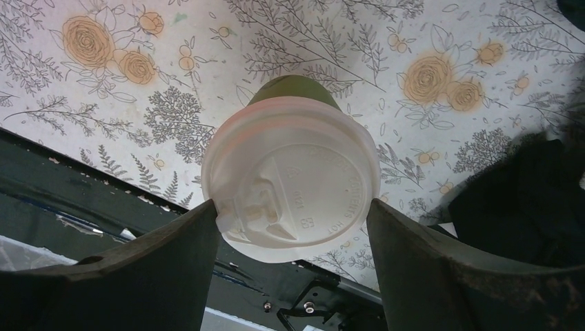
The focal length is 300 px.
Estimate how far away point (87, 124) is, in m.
0.275
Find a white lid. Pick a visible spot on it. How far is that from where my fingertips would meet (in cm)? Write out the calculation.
Where the fingertips would meet: pixel (293, 205), depth: about 14.9 cm
White lid: pixel (291, 168), depth: about 13.0 cm
Forward = object depth - fingertip depth = 13.0 - 14.9 = -1.9 cm
Right of the fingertips: about -0.1 cm
Down from the fingertips: about -1.8 cm
Distance = sqrt(forward^2 + right^2 + down^2) = sqrt((-1.9)^2 + (-0.1)^2 + (-1.8)^2) = 2.6 cm
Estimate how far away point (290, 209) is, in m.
0.139
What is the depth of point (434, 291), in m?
0.077
